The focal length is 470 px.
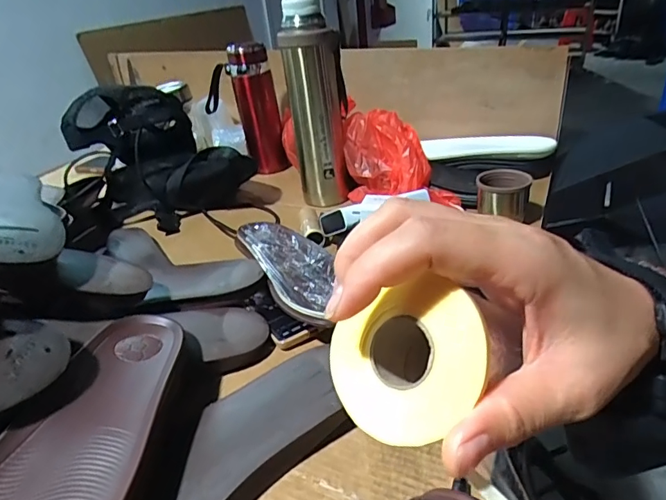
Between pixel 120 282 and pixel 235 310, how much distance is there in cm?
11.5

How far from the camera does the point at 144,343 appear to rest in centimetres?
42.7

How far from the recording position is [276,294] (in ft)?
1.649

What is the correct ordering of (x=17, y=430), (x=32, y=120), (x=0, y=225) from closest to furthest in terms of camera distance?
(x=17, y=430), (x=0, y=225), (x=32, y=120)

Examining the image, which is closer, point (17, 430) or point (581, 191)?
point (17, 430)

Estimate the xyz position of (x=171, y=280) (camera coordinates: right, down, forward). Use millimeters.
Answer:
(-186, 35, 557)

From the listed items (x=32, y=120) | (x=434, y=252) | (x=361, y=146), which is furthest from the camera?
(x=32, y=120)

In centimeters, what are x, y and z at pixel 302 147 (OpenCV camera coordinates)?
(-4.8, -16.2, 74.9)

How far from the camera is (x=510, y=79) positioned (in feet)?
2.545

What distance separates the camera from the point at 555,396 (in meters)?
0.162

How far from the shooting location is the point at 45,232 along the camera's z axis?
0.457 metres

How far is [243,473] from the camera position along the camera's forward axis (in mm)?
342

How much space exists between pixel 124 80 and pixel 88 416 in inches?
39.60

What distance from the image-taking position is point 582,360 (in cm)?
16.7

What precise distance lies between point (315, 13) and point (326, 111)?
0.469 feet

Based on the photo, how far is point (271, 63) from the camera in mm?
847

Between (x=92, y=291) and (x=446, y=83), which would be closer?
(x=92, y=291)

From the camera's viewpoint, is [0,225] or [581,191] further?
[581,191]

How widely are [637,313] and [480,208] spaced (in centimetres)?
53.2

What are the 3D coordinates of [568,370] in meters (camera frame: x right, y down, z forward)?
(0.086, 0.044, 0.167)

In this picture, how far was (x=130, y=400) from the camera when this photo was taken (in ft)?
1.199

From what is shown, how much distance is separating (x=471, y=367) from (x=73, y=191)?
86.9 centimetres
